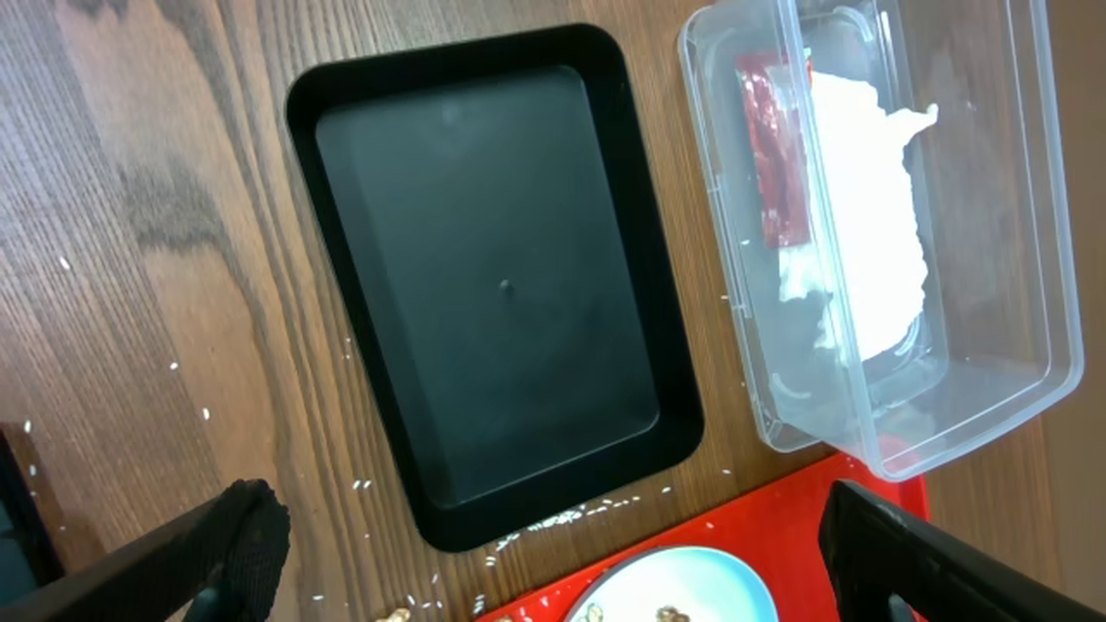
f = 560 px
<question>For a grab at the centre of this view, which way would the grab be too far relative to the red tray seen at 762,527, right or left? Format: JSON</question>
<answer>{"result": "left"}</answer>
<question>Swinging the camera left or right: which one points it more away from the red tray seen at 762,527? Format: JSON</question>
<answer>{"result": "left"}</answer>
